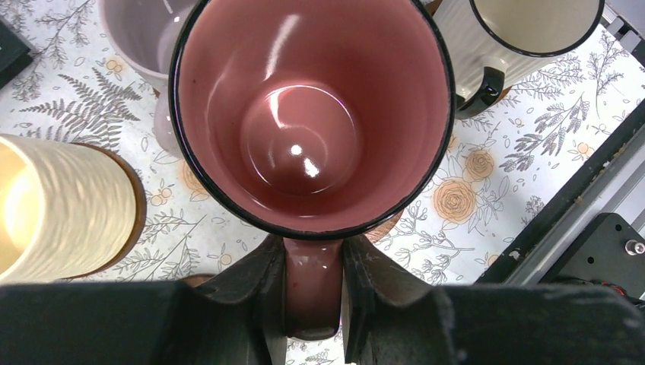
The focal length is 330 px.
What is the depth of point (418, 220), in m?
0.290
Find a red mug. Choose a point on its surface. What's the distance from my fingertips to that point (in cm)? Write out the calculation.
Where the fingertips would meet: at (319, 227), depth ~ 14.9 cm
Red mug: at (312, 83), depth ~ 14.0 cm
Ahead = object depth - fingertip depth = 14.0 - 14.9 = -0.9 cm
Right of the fingertips ~ -0.3 cm
Down from the fingertips ~ -6.3 cm
Total distance = sqrt(ahead**2 + right**2 + down**2) = sqrt((-0.9)**2 + (-0.3)**2 + (-6.3)**2) = 6.4 cm
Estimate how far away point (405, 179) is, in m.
0.106
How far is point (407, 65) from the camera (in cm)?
11.2
